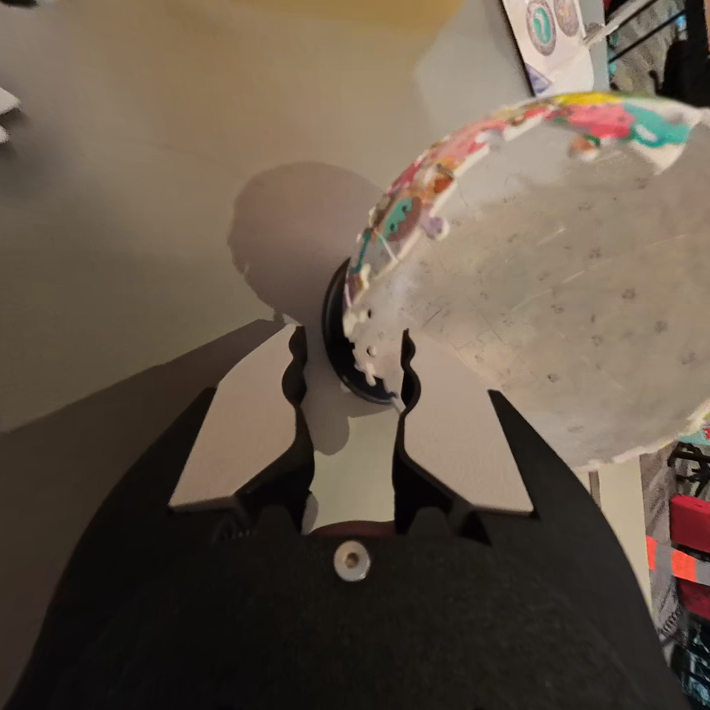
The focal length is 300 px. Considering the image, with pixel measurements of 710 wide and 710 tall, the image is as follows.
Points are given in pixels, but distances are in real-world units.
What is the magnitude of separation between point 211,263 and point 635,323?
0.505ft

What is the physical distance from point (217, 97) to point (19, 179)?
79 millimetres

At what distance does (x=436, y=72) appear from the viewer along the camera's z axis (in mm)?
205

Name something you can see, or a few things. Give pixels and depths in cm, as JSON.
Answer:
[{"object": "stand", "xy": [338, 357], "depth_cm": 15.0}]

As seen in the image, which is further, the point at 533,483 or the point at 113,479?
the point at 113,479

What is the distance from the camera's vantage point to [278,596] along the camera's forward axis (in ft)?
0.15

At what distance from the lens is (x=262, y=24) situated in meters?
0.14

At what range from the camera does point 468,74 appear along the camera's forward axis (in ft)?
0.74

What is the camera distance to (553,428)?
116 mm

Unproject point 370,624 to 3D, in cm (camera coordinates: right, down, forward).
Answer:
(0.2, 3.8, 4.3)

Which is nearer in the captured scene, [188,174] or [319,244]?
[188,174]

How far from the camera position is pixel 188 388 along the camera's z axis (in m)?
0.12

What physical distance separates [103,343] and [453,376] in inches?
4.73

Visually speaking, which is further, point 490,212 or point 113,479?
point 113,479

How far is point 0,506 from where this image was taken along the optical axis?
0.09 metres

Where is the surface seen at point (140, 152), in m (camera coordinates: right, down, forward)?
(-0.080, -0.075, 0.111)

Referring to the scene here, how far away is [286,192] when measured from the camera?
0.468 ft

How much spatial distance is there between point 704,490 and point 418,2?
5.50m
